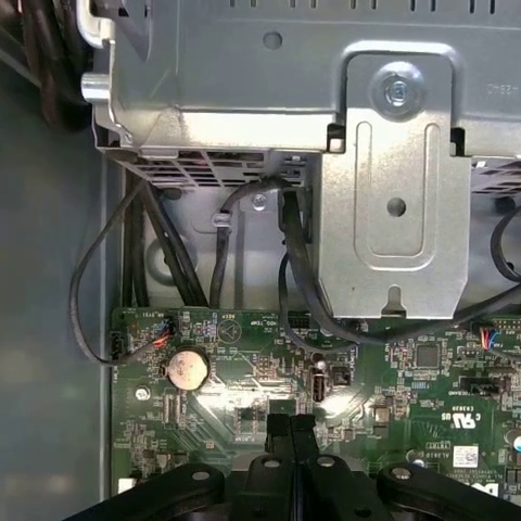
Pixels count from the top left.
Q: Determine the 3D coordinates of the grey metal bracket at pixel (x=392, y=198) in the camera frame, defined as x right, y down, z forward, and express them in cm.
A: (4.0, -2.1, 13.7)
